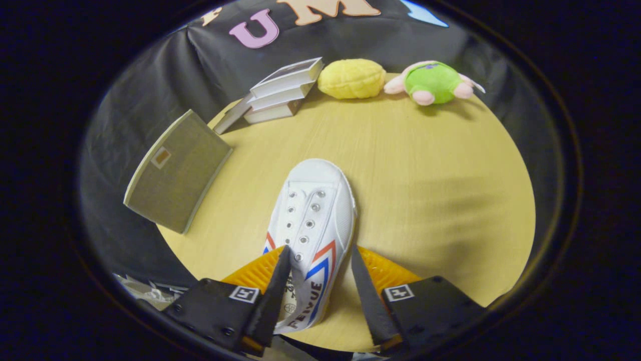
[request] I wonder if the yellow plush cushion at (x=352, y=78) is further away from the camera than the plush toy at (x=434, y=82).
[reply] yes
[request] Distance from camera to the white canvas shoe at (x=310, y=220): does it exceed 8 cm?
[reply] yes
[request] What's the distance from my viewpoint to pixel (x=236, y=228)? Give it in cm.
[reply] approximately 24.4 cm
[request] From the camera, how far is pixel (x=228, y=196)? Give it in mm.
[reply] approximately 294 mm
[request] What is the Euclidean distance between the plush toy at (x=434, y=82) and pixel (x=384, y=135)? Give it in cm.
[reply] approximately 17.2 cm
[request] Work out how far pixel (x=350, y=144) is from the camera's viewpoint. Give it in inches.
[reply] approximately 10.4 in
